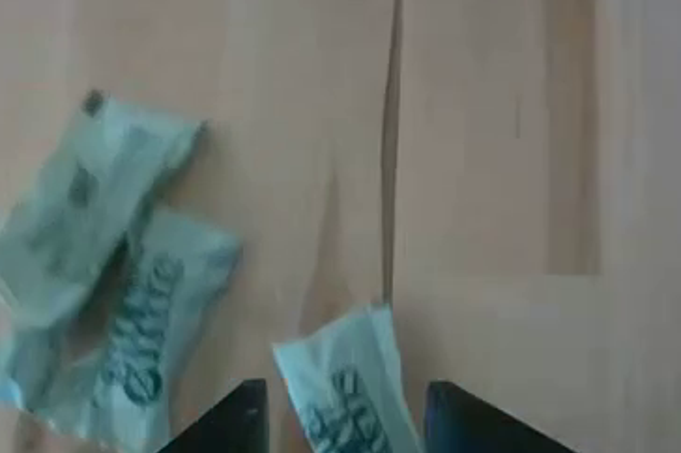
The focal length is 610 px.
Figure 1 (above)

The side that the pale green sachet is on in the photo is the left.
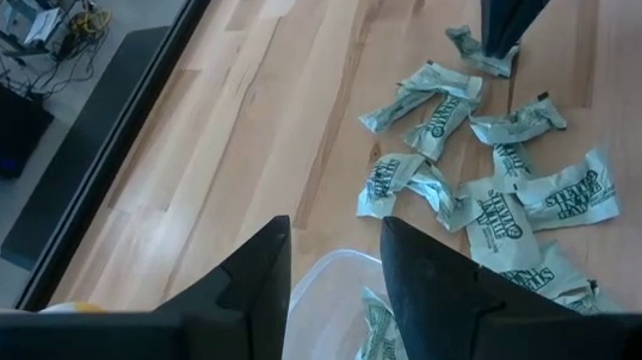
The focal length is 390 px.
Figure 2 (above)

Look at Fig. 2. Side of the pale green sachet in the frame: right.
